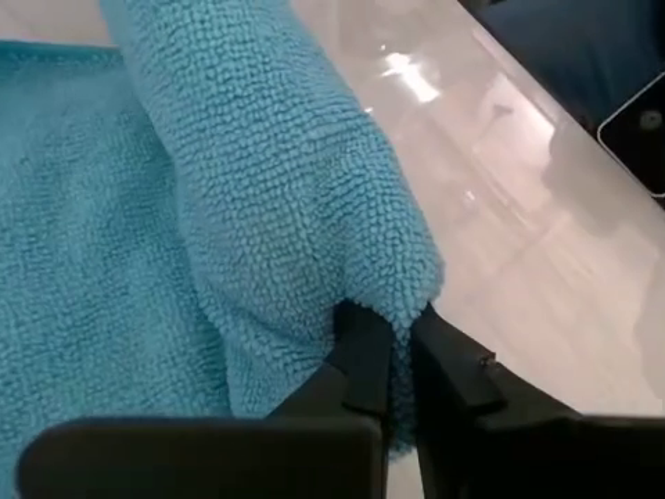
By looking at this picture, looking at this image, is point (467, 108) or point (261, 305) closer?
point (261, 305)

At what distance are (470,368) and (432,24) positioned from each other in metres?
0.195

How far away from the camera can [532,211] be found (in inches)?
6.91

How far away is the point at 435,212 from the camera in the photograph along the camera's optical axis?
16.2 centimetres

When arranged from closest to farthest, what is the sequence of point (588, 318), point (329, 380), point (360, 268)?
point (329, 380)
point (360, 268)
point (588, 318)

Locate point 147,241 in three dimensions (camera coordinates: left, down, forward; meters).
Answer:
(0.055, -0.002, 0.136)

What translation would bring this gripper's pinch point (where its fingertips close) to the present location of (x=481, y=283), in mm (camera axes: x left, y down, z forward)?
(-36, -8, 45)

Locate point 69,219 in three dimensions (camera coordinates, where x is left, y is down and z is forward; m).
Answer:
(0.076, -0.009, 0.134)

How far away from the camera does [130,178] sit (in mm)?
143

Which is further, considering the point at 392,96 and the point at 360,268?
the point at 392,96

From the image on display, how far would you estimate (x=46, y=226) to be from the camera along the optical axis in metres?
0.131

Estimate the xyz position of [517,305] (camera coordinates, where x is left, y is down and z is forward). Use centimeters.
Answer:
(-6.5, 2.0, 15.3)

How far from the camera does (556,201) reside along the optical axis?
0.594ft

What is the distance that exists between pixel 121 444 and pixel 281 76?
9.2 cm

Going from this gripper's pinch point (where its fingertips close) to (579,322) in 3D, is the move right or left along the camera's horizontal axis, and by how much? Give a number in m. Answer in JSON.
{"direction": "right", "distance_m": 0.074}

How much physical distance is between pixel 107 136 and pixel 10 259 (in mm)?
48

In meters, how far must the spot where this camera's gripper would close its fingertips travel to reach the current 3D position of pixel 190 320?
0.058

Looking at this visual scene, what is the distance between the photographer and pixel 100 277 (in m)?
0.129

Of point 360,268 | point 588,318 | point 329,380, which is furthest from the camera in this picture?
point 588,318

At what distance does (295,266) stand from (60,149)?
93 mm

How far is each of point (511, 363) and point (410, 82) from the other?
122 millimetres

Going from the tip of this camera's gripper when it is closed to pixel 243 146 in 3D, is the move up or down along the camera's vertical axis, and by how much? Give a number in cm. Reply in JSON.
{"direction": "up", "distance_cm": 4.4}

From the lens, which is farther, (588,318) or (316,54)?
(588,318)

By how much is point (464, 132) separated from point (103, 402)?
16.0cm

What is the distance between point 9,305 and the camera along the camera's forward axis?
0.393 feet

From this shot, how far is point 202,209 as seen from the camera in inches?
4.31

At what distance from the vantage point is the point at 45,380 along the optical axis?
0.115 metres
